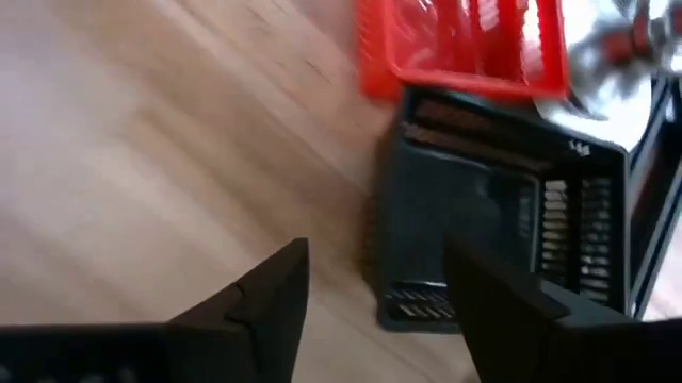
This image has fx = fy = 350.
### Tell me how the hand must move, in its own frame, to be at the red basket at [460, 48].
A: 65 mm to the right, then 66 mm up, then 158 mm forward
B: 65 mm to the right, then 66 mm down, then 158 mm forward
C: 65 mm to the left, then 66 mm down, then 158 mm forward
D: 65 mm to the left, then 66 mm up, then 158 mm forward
A

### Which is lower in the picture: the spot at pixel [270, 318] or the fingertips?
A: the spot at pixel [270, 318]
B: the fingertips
A

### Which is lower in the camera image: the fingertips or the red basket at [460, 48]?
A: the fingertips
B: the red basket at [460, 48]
A

